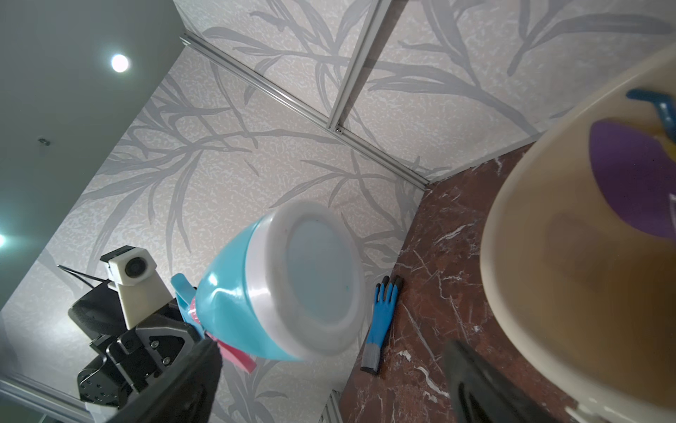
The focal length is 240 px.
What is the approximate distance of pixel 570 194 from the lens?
21.4cm

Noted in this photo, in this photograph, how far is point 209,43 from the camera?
2.529 feet

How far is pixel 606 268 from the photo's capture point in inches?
8.57

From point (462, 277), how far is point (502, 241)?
0.305m

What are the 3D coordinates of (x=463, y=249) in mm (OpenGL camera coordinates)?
(290, -73, -517)

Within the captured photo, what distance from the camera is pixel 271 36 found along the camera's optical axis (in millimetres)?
620

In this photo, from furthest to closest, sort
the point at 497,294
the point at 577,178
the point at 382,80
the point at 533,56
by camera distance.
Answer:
the point at 382,80
the point at 533,56
the point at 577,178
the point at 497,294

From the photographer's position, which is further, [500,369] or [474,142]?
[474,142]

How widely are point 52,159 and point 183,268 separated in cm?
155.6

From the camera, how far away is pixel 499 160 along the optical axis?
1.771ft

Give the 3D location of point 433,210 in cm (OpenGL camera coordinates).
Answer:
(30.6, 0.7, -70.4)

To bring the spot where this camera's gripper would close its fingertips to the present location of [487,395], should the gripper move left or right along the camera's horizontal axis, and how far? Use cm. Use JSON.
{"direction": "right", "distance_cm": 4.6}

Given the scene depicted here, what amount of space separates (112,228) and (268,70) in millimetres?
643

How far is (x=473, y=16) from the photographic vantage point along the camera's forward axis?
38.1cm

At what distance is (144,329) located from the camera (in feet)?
0.812

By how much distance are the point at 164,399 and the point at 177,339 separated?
24.6 cm

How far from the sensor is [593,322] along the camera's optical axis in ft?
0.642

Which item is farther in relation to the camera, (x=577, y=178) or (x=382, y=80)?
(x=382, y=80)

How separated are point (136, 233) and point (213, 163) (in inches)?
11.56

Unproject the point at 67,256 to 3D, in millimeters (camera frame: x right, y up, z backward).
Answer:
(-741, -115, -669)

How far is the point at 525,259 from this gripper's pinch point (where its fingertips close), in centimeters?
20.8

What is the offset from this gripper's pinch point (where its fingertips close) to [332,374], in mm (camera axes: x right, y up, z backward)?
(8, -438, -674)

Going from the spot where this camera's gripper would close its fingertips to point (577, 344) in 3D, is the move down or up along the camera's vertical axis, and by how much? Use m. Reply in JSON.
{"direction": "down", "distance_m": 0.038}

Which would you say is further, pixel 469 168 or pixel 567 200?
pixel 469 168

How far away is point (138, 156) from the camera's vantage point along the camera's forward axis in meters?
0.727

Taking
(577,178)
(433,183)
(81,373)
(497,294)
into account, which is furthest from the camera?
(433,183)

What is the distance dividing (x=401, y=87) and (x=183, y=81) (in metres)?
0.689
